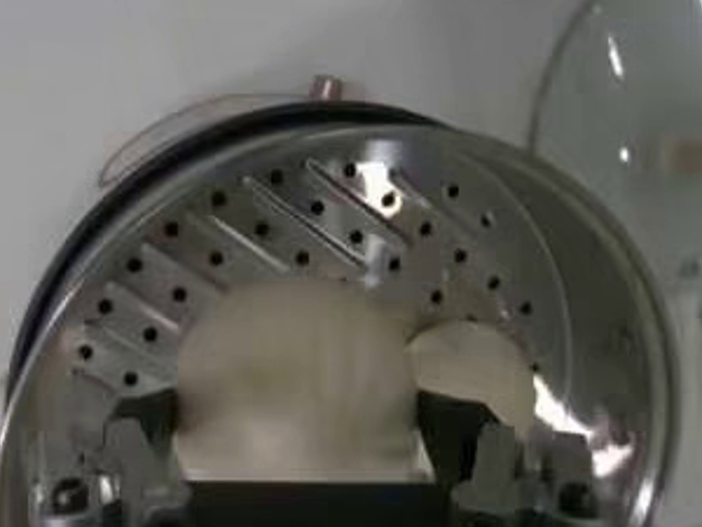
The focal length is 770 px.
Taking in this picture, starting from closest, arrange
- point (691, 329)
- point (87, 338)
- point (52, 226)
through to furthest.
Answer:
point (87, 338) < point (691, 329) < point (52, 226)

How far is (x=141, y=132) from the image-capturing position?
46.3 centimetres

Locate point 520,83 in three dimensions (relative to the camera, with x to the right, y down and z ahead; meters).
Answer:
(0.115, -0.124, 0.544)

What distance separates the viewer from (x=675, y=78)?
0.58 metres

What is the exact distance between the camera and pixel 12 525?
29.9 centimetres

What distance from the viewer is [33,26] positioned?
0.42 meters

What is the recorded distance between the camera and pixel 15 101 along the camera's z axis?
1.421 ft

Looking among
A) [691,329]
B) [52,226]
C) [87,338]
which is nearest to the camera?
[87,338]

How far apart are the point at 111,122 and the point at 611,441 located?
32.9 centimetres

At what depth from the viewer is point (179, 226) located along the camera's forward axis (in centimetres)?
33.7

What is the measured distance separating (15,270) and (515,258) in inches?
11.99

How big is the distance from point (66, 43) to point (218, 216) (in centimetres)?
17.8

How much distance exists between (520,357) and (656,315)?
0.233 ft

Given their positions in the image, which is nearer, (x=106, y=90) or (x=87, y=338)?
(x=87, y=338)

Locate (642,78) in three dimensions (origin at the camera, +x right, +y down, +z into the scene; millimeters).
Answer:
(206, -133, 575)

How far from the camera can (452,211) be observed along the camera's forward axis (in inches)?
14.84

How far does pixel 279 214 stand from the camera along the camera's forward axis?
350mm

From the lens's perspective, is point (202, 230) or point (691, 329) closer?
point (202, 230)

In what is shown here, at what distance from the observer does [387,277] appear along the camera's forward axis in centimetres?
37.6

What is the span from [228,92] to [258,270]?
0.17 metres

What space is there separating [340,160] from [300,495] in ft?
0.68

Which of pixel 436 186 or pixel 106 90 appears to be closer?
pixel 436 186

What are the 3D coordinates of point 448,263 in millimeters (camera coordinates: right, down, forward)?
(46, 0, 385)
